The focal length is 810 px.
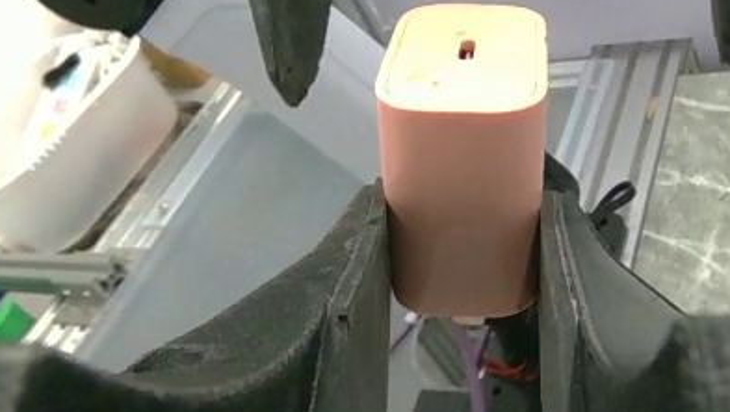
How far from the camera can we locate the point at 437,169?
0.13 metres

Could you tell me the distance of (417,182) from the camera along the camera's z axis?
5.07 inches

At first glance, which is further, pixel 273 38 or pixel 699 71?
pixel 699 71

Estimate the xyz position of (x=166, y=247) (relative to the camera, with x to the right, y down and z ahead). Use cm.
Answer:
(-19.1, 3.8, 85.6)

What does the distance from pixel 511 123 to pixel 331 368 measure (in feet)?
0.17

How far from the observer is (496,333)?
535 mm

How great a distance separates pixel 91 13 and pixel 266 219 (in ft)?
1.45

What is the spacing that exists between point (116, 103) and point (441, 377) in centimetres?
80.4

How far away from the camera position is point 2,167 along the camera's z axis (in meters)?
1.23

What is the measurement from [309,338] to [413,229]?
0.06m

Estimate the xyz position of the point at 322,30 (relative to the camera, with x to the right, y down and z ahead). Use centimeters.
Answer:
(-0.9, -4.0, 18.5)

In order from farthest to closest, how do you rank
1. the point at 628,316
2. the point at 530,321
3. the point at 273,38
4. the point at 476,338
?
the point at 476,338 > the point at 530,321 > the point at 273,38 > the point at 628,316

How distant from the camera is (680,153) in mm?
605

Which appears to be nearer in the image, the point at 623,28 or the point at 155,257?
the point at 623,28

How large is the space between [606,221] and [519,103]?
48.7 cm

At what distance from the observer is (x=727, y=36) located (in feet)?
0.46

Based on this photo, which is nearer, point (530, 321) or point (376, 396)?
point (376, 396)

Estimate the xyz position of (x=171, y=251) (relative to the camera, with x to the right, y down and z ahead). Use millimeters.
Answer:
(-184, 41, 848)

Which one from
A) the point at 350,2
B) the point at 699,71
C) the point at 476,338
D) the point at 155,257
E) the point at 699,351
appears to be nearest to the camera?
the point at 699,351

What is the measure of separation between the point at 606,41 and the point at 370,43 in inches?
14.80

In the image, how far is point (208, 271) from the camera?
791 millimetres

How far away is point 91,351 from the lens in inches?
31.15

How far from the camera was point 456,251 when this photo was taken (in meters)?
0.14
